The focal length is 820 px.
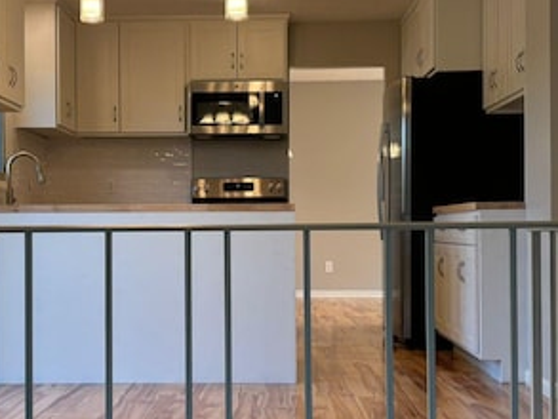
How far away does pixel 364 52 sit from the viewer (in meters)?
6.32

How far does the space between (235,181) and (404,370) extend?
227cm

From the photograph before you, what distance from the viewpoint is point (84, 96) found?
19.6ft

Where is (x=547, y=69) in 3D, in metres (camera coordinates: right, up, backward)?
(1.19, 0.62, -3.74)

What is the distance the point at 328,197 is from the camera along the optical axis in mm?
8537

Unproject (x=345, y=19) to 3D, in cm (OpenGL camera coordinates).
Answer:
(50, 143, -625)

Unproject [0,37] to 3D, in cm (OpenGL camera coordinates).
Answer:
(-147, 91, -427)

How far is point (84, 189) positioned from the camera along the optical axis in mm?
6286

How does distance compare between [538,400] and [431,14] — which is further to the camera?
[431,14]

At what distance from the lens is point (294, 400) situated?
11.8 ft

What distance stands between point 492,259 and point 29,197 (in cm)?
346

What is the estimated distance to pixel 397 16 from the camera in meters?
6.21

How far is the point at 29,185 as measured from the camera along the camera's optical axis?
6.00 meters

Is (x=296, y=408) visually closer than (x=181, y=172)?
Yes

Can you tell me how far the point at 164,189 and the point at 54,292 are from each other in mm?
2470

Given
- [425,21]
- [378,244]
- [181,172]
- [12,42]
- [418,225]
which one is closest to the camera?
[418,225]

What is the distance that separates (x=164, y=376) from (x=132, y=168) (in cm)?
264

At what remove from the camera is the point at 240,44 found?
599cm

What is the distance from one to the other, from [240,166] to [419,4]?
5.83 feet

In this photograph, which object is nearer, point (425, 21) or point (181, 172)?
point (425, 21)

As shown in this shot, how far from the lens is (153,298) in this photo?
12.9ft

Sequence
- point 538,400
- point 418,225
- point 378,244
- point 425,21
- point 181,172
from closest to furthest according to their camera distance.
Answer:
point 418,225, point 538,400, point 425,21, point 181,172, point 378,244

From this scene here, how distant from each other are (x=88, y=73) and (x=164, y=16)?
70 cm
